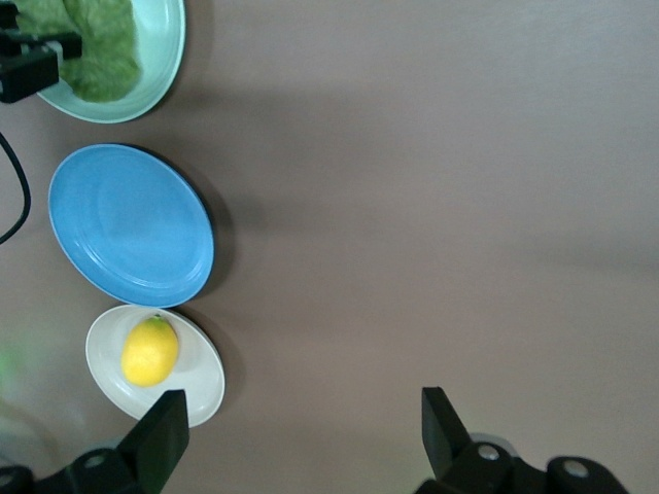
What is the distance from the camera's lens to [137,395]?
57.3cm

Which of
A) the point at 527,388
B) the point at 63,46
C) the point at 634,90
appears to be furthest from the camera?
the point at 527,388

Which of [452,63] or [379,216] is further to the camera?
[379,216]

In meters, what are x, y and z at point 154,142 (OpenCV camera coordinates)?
(-0.186, -0.112, 0.417)

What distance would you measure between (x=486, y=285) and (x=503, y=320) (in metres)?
0.05

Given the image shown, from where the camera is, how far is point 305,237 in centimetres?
43.1

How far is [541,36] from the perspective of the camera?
31.3 cm

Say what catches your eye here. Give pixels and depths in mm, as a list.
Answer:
- lemon [151,352]: 482 mm
- lettuce [98,46]: 373 mm

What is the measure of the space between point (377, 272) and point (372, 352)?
4.32 inches

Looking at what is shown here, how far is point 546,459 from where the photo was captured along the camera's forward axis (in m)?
0.50

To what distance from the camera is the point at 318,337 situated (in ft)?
1.59

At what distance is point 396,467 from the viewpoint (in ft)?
1.83

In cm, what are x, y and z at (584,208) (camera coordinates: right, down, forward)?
(23.2, -3.7, 36.3)

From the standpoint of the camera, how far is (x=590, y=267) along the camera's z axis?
0.38 metres

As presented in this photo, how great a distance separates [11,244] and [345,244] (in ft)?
1.47

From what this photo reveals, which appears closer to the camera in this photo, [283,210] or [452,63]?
[452,63]

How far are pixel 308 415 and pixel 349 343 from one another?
0.14 metres

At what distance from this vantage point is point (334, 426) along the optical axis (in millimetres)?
545
